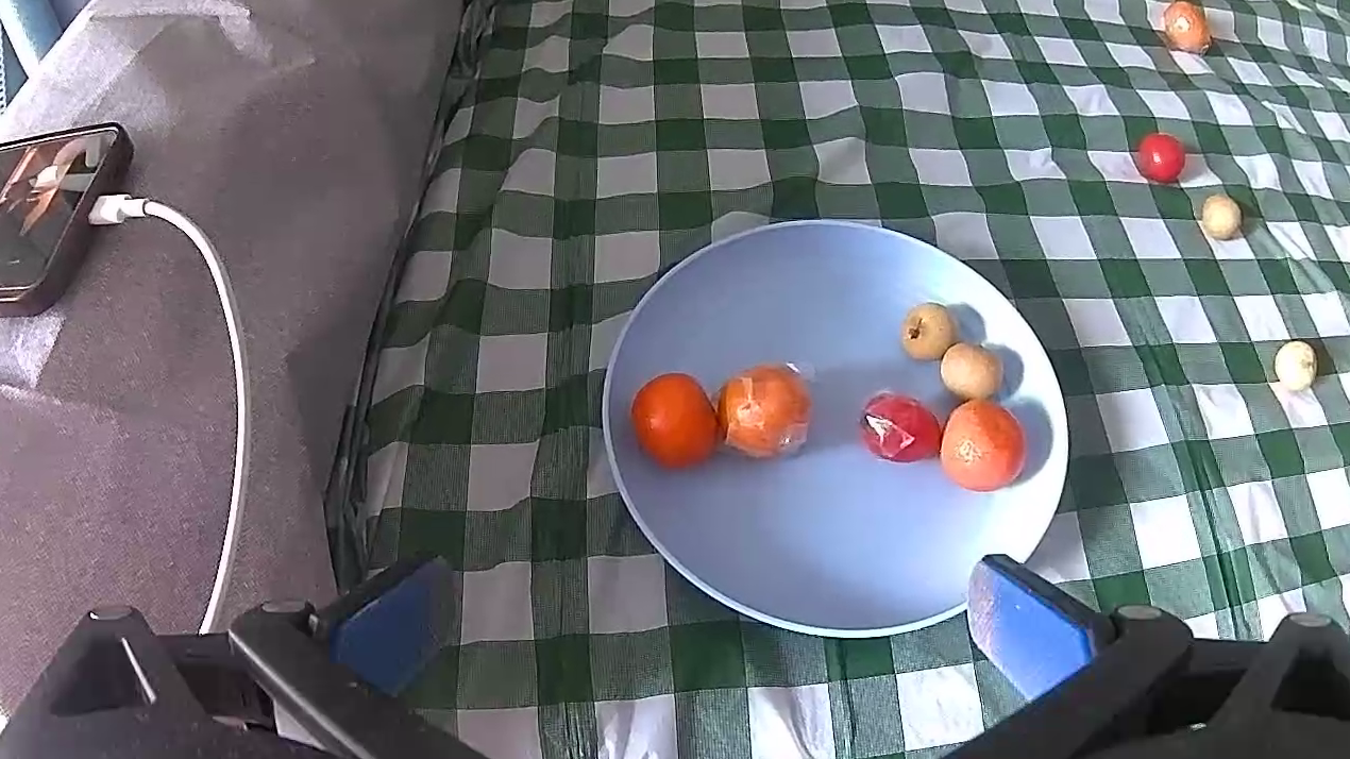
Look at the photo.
Which has the larger distance to the camera, the red ball at pixel <1160, 156> or the grey padded cushion at pixel <268, 46>? Answer in a sentence.
The more distant is the red ball.

To grasp the red fruit at pixel <899, 429>, what opening width is needed? Answer in a sentence.
It's about 0.033 m across.

Calculate the distance from the red fruit at pixel <899, 429> to the grey padded cushion at pixel <268, 46>. Answer in a sentence.
I get 0.310 m.

